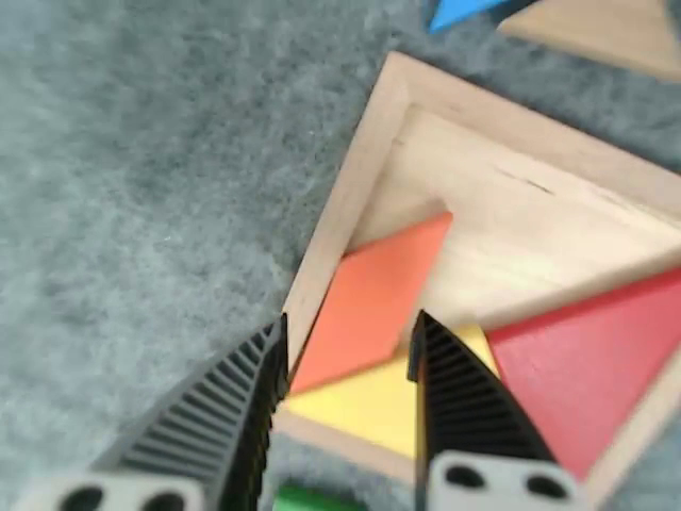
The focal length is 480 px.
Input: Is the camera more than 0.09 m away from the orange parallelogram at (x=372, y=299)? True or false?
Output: True.
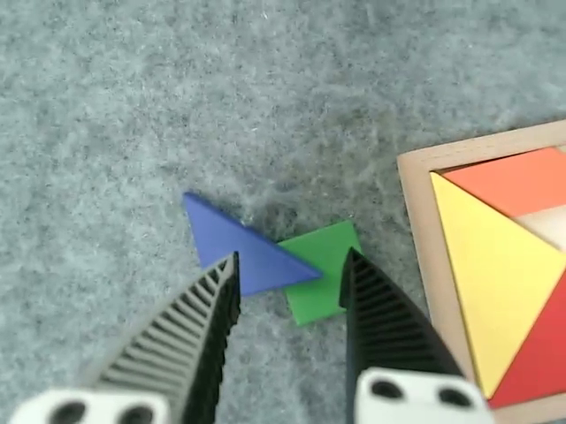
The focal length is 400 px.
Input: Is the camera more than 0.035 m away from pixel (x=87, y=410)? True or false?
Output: True.
